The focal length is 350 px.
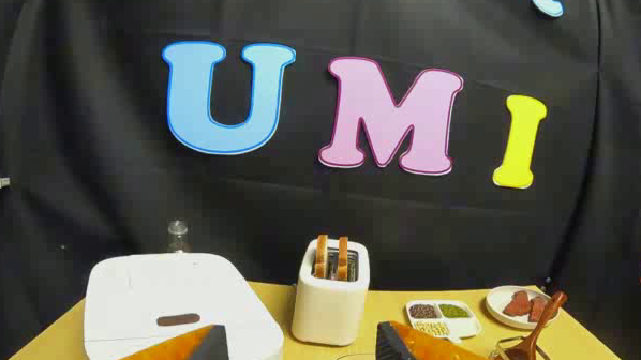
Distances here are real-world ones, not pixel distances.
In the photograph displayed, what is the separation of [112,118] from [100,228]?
0.33 m

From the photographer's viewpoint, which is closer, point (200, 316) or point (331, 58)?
point (200, 316)

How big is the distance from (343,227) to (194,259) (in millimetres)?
403

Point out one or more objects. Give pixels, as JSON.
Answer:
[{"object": "closed rice cooker", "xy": [178, 327]}]

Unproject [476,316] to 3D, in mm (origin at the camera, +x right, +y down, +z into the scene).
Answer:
(347, 339, 644)

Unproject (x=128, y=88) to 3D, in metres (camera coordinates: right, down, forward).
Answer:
(-0.483, -0.264, 0.740)

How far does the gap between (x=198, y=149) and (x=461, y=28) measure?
0.75 m

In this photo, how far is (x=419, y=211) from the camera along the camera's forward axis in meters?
0.82

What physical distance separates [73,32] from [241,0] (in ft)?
1.53

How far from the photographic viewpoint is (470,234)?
82.5 centimetres

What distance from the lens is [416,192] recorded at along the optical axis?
817 mm

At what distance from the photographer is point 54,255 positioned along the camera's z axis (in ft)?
2.37

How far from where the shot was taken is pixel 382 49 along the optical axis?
765 millimetres

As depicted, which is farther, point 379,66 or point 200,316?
point 379,66

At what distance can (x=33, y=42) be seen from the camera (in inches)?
24.54

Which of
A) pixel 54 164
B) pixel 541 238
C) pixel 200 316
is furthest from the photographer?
pixel 541 238

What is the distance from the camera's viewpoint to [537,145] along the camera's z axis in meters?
0.80

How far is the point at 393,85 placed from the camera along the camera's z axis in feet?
2.56
